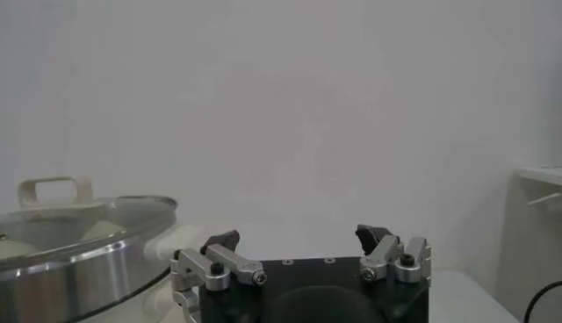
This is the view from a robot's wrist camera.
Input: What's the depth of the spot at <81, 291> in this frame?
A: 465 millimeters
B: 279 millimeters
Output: B: 279 millimeters
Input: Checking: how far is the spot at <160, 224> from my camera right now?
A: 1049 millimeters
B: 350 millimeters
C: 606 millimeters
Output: B: 350 millimeters
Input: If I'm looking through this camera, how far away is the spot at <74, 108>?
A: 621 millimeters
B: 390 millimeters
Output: A: 621 millimeters
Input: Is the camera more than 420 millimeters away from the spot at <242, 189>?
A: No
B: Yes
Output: B: Yes
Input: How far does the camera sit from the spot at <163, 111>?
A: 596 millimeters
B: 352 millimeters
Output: A: 596 millimeters
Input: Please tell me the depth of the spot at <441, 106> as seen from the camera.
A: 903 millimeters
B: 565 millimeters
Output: B: 565 millimeters
